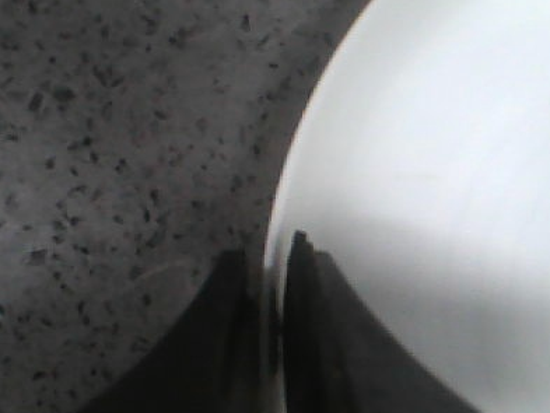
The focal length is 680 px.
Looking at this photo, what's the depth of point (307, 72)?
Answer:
0.139 metres, roughly.
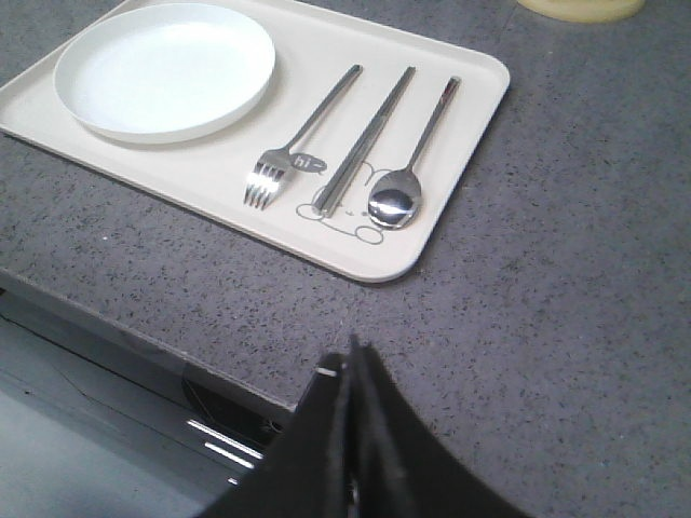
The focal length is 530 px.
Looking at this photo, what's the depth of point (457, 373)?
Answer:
0.311 metres, roughly.
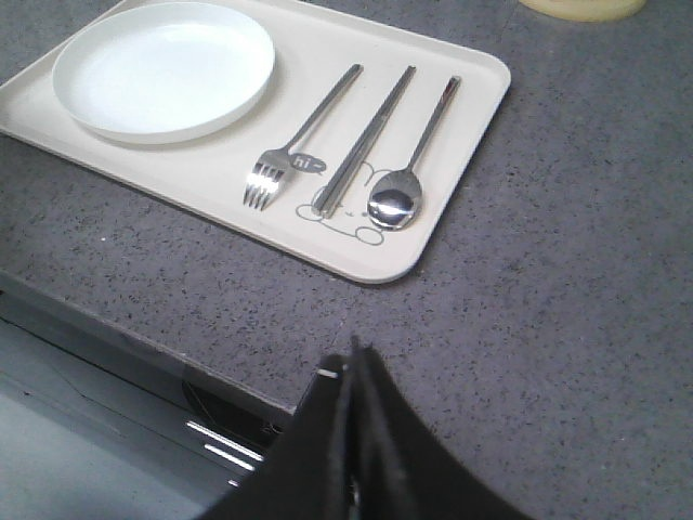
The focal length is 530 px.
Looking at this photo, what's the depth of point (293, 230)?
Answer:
0.371 metres, roughly.
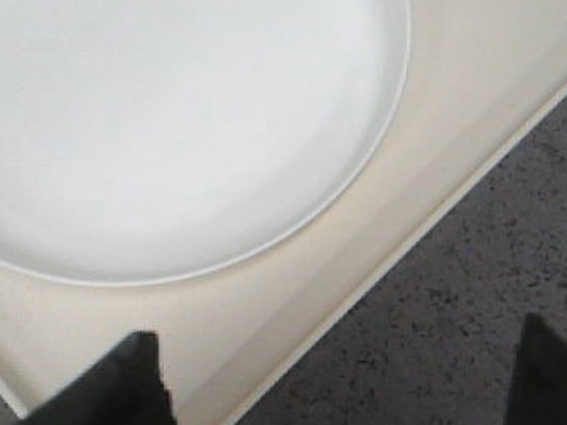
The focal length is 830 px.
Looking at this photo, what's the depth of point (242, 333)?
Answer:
0.270 metres, roughly.
